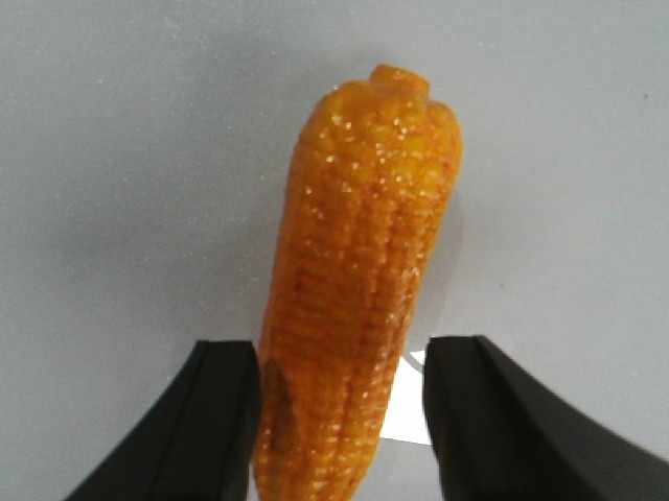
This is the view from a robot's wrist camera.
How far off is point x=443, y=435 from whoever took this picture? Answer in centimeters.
Around 9.6 centimeters.
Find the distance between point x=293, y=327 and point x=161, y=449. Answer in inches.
Around 2.2 inches.
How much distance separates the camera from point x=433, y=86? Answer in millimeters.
Around 169 millimeters.
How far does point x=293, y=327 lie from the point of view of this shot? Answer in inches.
Around 5.2 inches.
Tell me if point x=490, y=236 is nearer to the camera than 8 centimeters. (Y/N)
N.
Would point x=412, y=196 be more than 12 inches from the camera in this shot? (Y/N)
N.
